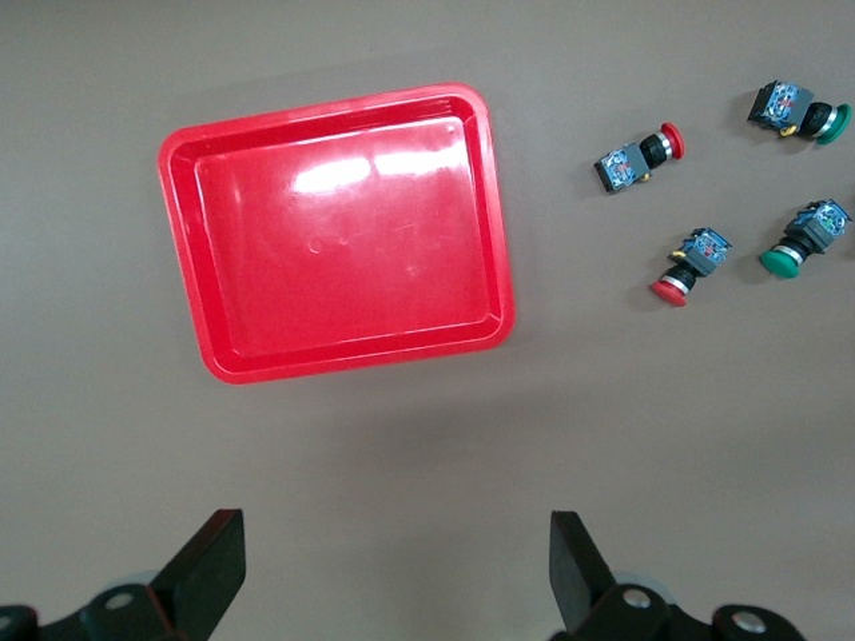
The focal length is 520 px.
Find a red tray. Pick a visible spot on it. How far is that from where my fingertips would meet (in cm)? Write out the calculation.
Where the fingertips would meet: pixel (399, 522), depth: about 16.4 cm
Red tray: pixel (339, 234), depth: about 54.3 cm
Ahead = object depth - fingertip depth = 54.3 - 16.4 = 37.9 cm
Right of the fingertips: about -8.6 cm
Down from the fingertips: about -15.9 cm
Distance = sqrt(ahead^2 + right^2 + down^2) = sqrt(37.9^2 + (-8.6)^2 + (-15.9)^2) = 42.0 cm
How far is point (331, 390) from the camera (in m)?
0.57
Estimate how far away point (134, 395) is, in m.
0.58
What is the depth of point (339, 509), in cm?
60.0
